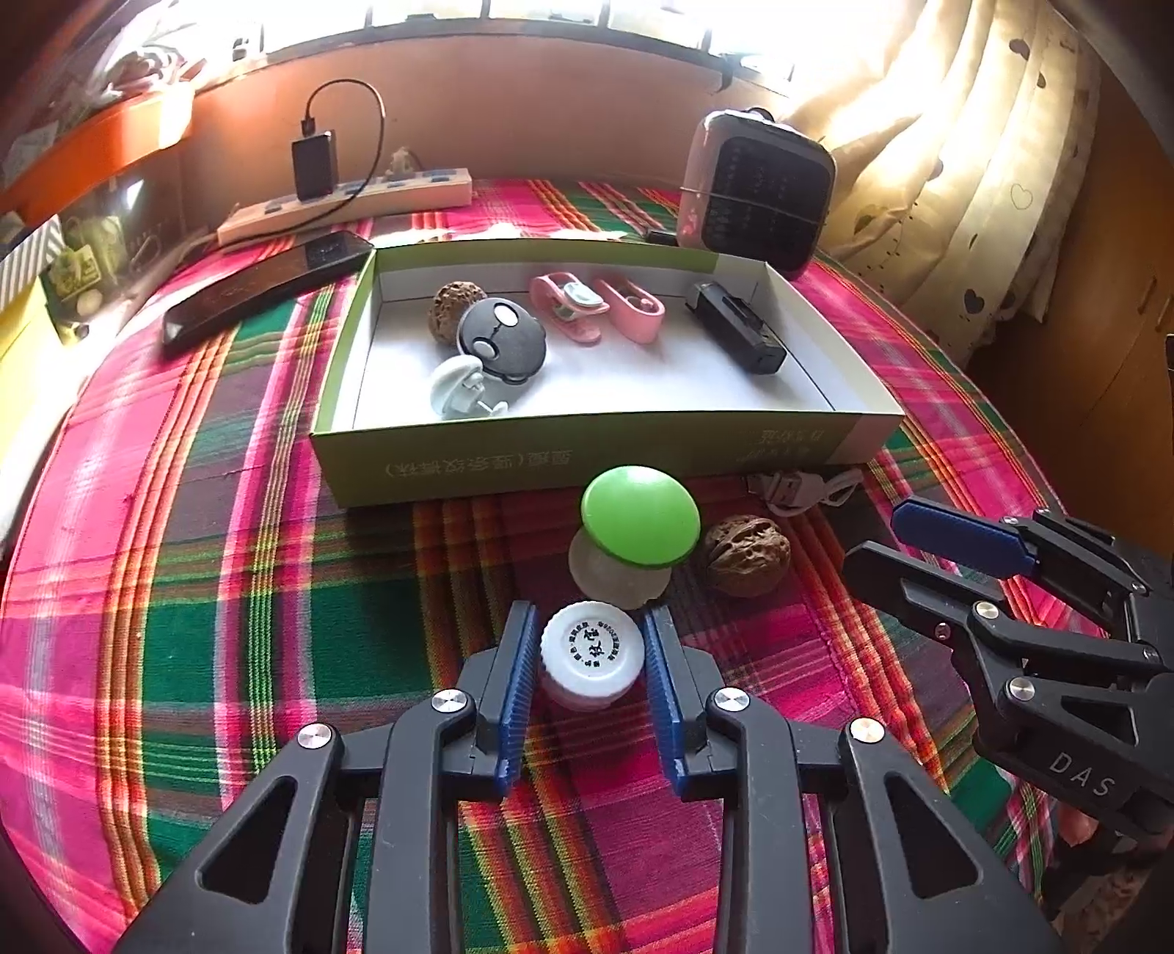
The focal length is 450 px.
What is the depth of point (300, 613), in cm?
11.8
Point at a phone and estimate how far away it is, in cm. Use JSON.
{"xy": [332, 256], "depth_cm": 23.7}
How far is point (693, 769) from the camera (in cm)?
6.5
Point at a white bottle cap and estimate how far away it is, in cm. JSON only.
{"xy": [593, 647], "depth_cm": 10.7}
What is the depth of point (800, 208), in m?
0.261
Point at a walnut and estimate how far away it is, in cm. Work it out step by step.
Pixel: (743, 551)
Opposite edges: (738, 515), (755, 597)
Span in pixels = √((755 - 738)² + (597 - 515)²) = 84 px
True span ≈ 2.6 cm
Depth = focal length · true span / span in pixels = 450 · 2.6 / 84 = 13.9 cm
